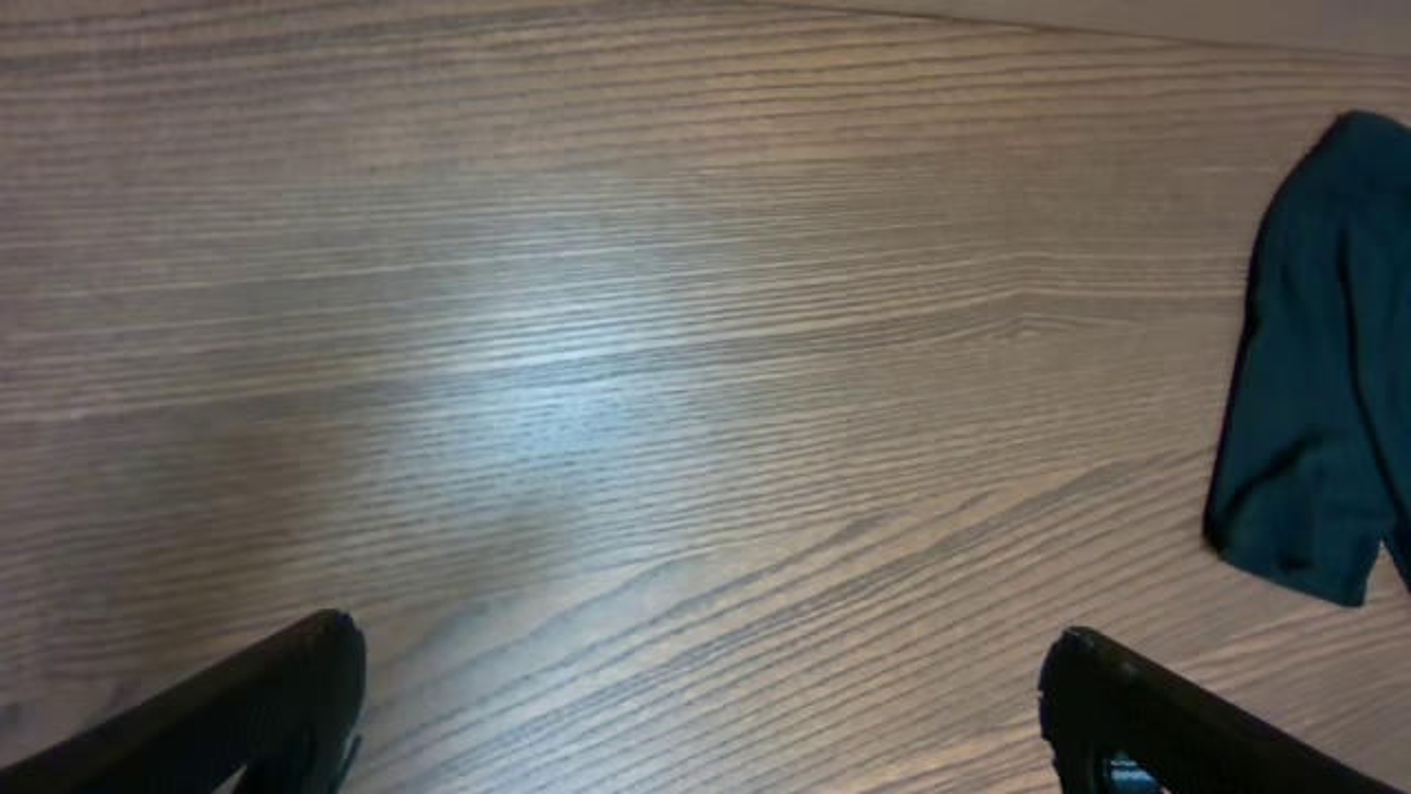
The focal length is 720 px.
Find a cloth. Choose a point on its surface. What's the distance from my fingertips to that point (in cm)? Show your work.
Where the fingertips would meet: pixel (700, 652), depth ≈ 9.5 cm
Cloth: pixel (1310, 486), depth ≈ 45.5 cm
Forward = object depth - fingertip depth = 45.5 - 9.5 = 36.0 cm
Right of the fingertips ≈ 38.8 cm
Down from the fingertips ≈ 2.2 cm
Straight-line distance = √(forward² + right² + down²) = √(36.0² + 38.8² + 2.2²) = 53.0 cm
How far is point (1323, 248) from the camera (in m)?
0.482
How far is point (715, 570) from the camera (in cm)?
32.0
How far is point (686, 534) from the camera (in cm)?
31.7
